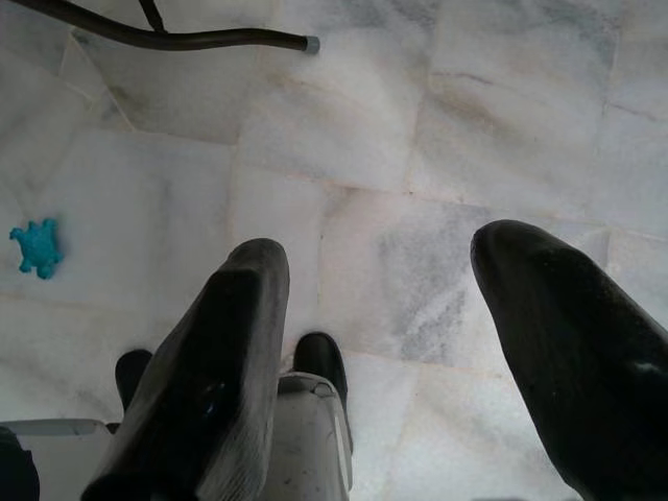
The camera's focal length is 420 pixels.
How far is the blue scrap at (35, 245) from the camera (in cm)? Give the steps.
Physical size ≈ 9.0 cm
Edge pixels: (31, 221), (41, 277)
Apparent size = √((41 − 31)² + (277 − 221)²) = 57 px
Distance = focal length × physical size / apparent size = 420 × 9.0 / 57 = 66.3 cm
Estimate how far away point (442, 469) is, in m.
0.619
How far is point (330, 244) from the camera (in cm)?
65.3
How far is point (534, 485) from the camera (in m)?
0.612
